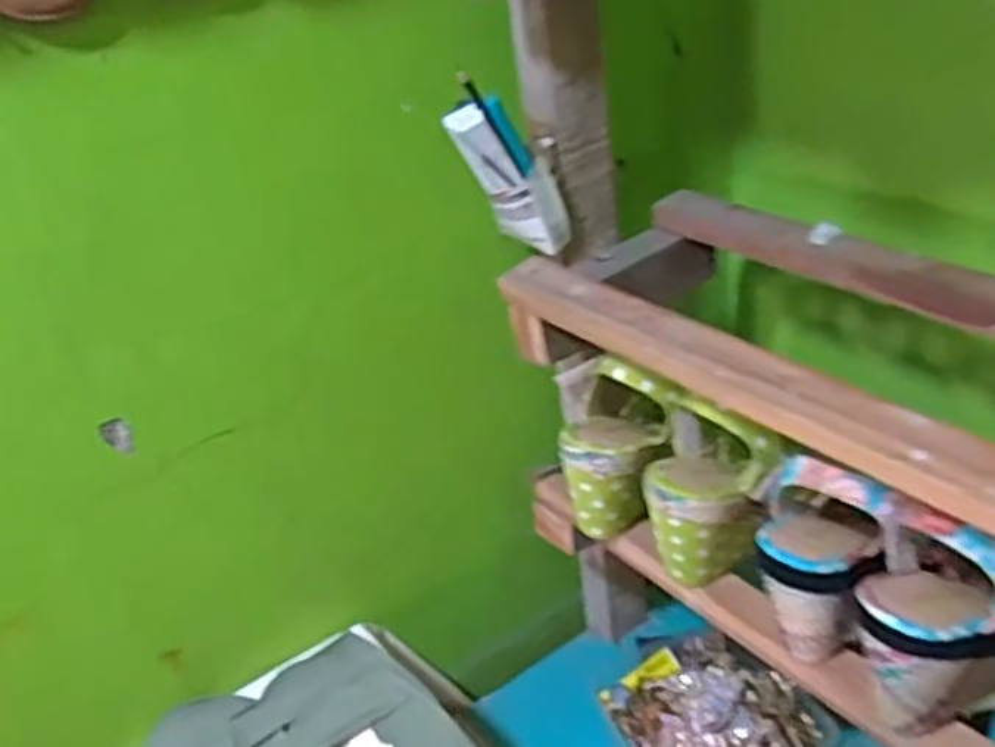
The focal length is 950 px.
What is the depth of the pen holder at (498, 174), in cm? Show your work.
Endpoints: (457, 74), (558, 256)
Physical size ≈ 15.2 cm
Size in the image = √((558 − 457)² + (256 − 74)²) = 208 px
Depth = focal length × physical size ÷ size in the image = 950 × 15.2 ÷ 208 = 69.4 cm
